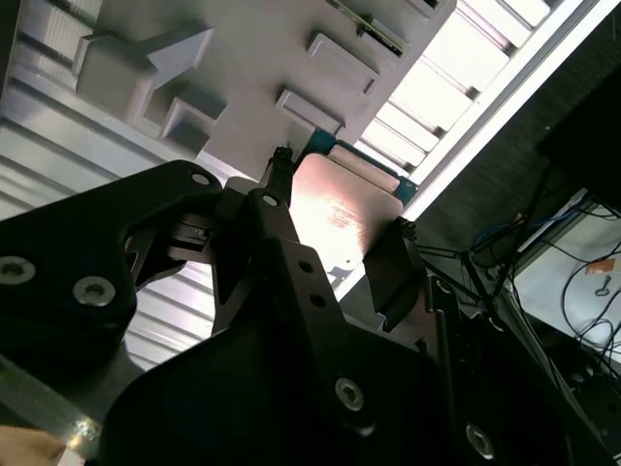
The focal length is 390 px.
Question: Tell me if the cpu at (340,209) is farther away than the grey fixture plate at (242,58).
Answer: No.

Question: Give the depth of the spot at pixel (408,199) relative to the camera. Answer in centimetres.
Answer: 14.0 centimetres.

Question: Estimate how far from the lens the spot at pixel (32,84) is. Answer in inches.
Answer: 12.5 inches.

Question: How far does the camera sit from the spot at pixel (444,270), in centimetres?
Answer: 136.9 centimetres.

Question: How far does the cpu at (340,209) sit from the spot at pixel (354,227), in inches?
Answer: 0.4 inches.

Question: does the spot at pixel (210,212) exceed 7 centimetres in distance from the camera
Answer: Yes.

